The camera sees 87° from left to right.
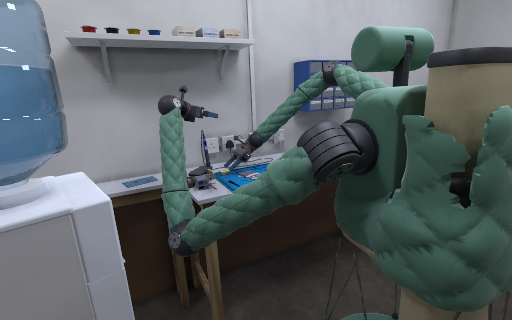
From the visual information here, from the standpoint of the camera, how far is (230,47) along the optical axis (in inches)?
56.25

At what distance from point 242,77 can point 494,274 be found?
1375mm

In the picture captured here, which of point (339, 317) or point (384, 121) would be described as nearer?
point (384, 121)

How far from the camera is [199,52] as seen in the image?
4.711 feet

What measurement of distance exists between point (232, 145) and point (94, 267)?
41.88 inches

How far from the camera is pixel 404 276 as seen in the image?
1.969 ft

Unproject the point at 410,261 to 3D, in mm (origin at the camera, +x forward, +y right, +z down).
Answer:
(587, 336, 221)

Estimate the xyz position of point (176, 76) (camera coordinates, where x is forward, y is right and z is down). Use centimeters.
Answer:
(140.9, -41.6, -43.6)

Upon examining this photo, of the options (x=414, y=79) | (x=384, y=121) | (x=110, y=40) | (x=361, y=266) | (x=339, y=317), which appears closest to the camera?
(x=384, y=121)

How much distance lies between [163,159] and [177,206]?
7.11 inches

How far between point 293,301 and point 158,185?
988 millimetres

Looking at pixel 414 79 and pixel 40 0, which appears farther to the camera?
pixel 414 79

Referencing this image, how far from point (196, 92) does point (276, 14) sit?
2.202 ft

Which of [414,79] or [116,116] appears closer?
[116,116]

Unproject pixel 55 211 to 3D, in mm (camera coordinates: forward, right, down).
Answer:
(524, -390, 100)

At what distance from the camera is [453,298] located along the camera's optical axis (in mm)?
538

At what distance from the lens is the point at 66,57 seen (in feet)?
3.893

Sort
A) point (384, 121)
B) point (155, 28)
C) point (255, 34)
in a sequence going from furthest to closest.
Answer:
point (255, 34) → point (155, 28) → point (384, 121)

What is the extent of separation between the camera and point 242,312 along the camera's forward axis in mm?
1464

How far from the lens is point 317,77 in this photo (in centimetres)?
126.8

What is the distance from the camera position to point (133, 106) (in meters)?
1.347

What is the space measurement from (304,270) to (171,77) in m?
1.433

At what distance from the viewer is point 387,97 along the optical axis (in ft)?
2.094
